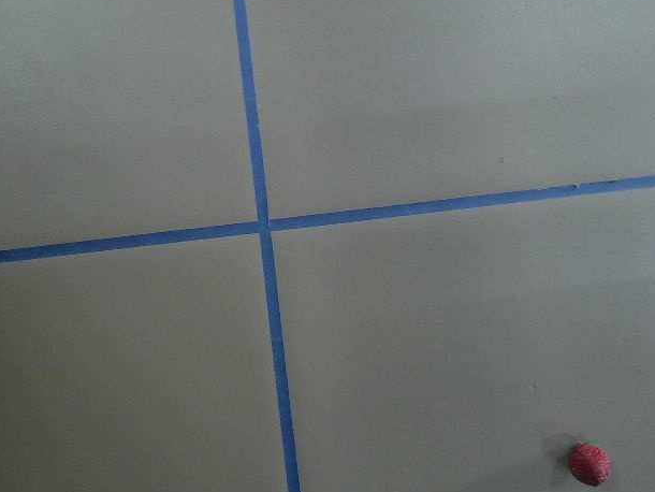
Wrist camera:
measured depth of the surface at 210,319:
406 millimetres
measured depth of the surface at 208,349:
404 millimetres
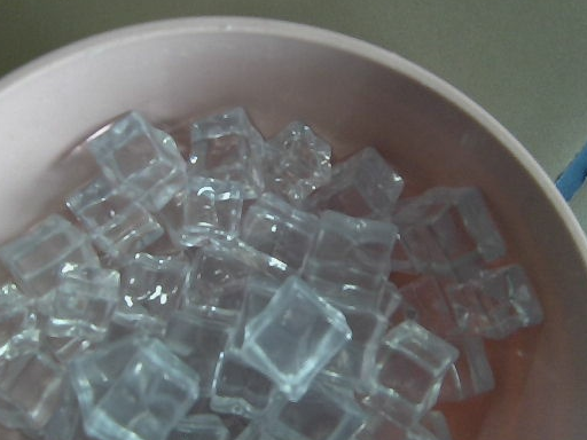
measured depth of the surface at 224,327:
167 millimetres
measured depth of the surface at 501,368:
181 millimetres
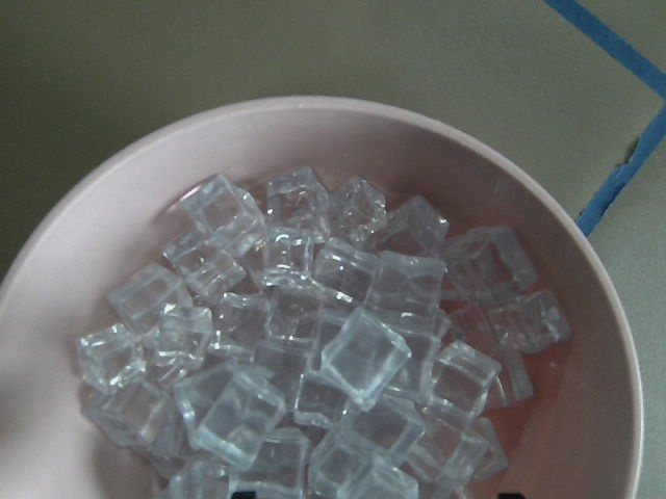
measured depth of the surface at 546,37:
242 millimetres
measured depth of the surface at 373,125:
148 millimetres
